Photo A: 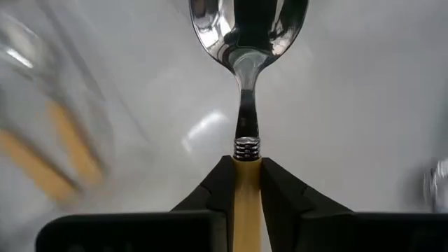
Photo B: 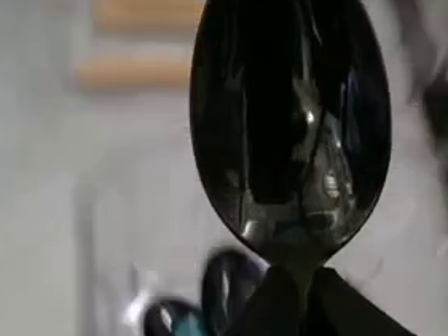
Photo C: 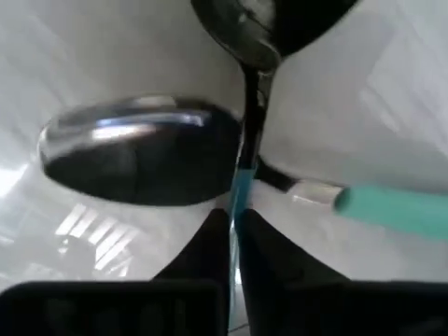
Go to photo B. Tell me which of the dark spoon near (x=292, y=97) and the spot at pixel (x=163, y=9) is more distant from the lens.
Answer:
spot at pixel (x=163, y=9)
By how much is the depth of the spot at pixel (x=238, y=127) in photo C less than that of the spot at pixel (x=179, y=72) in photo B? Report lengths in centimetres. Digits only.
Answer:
28
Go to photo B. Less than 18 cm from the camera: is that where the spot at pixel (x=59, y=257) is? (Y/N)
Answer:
N
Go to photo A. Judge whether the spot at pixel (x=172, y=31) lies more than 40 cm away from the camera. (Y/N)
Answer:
N
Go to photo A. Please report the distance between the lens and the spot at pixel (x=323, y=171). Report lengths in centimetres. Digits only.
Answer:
23
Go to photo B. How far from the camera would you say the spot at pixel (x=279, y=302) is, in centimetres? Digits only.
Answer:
9
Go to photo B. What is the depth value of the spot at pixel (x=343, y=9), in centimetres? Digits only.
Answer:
12
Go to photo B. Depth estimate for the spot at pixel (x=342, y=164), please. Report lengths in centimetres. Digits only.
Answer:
11
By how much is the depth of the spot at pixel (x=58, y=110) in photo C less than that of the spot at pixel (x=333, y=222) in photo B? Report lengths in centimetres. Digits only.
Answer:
3
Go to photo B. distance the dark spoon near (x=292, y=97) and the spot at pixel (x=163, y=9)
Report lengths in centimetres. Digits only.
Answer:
30
